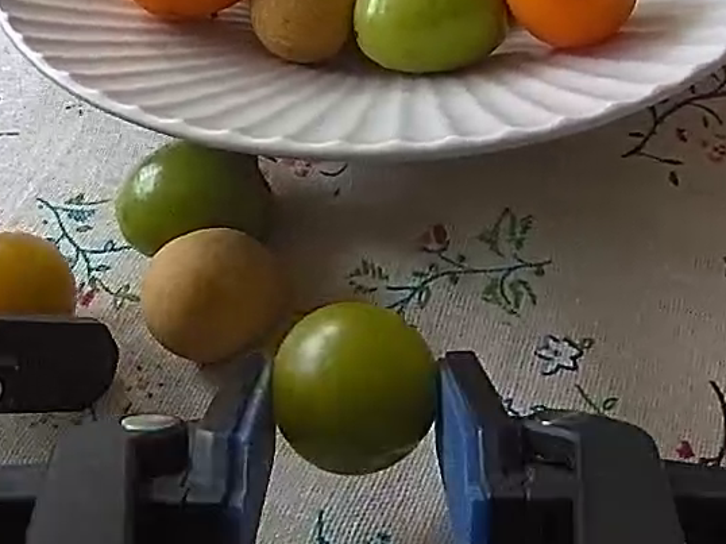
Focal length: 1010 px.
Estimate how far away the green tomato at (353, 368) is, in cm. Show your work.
Actual span ≈ 2.3 cm
Endpoints: (353, 301), (353, 475)
Apparent span = 475 − 301 = 174 px
Depth = focal length × actual span / apparent span = 1010 × 2.3 / 174 = 13.4 cm
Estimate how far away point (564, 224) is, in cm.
21.1
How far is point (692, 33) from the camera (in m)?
0.199
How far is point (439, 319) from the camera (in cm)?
19.4
